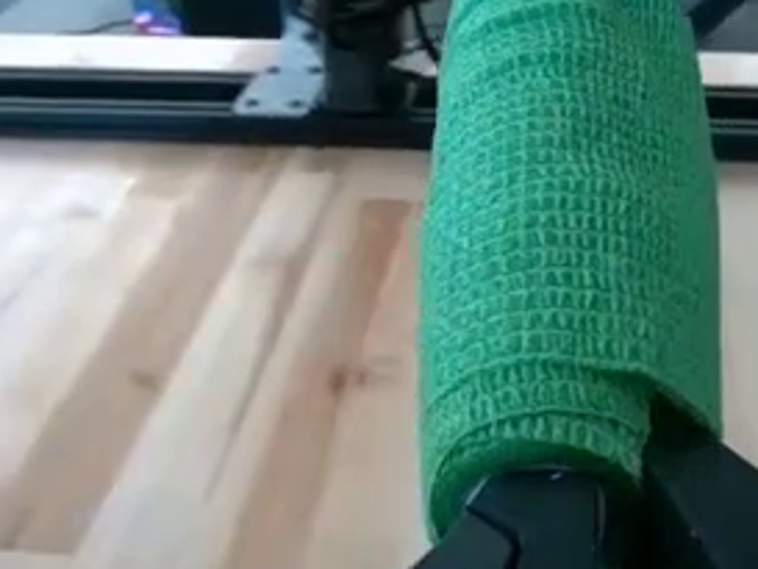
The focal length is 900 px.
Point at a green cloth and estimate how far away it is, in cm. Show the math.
Position in the image: (573, 179)
Endpoints: (426, 219), (714, 219)
Size in the image = 714 - 426 = 288 px
Physical size ~ 3.4 cm
Distance = focal length * physical size / size in the image = 900 * 3.4 / 288 = 10.6 cm
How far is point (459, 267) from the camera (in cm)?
9.8
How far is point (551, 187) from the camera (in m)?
0.098
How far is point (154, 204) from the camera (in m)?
0.552
